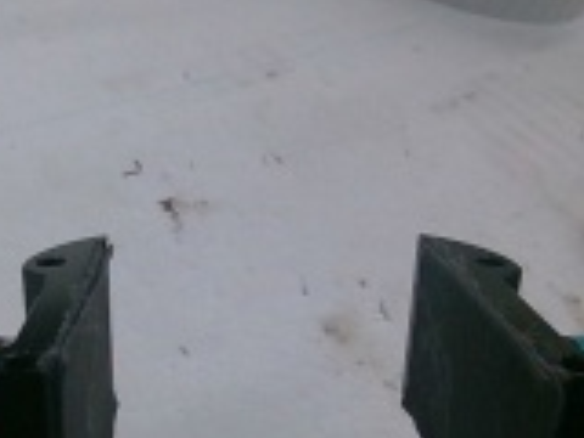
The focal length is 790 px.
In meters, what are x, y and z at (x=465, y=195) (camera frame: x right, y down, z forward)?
(0.050, -0.006, 0.244)

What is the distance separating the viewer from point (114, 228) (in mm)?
184

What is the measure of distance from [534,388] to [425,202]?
163 mm

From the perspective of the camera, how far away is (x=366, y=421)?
17.0 centimetres

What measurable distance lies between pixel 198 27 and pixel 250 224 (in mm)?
89

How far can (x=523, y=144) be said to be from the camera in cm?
27.8

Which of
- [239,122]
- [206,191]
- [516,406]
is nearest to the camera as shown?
[516,406]

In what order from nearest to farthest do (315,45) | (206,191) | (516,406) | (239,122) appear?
1. (516,406)
2. (206,191)
3. (239,122)
4. (315,45)

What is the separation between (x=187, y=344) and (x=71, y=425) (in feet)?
0.290

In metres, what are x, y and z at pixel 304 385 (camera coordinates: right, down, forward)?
(0.002, 0.036, 0.171)

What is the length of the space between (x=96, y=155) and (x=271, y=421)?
0.274 ft

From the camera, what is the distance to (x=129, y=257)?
17.9 cm

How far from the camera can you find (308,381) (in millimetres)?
172

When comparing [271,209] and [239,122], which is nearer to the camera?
[271,209]

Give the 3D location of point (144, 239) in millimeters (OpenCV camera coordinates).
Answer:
(-35, 5, 185)

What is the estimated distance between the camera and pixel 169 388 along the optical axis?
0.157m

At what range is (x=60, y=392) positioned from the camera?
0.247 ft

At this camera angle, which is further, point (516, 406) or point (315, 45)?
point (315, 45)

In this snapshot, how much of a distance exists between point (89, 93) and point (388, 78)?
10.9cm

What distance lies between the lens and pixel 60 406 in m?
0.075

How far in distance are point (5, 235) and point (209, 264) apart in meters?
0.048

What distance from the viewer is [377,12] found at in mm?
311
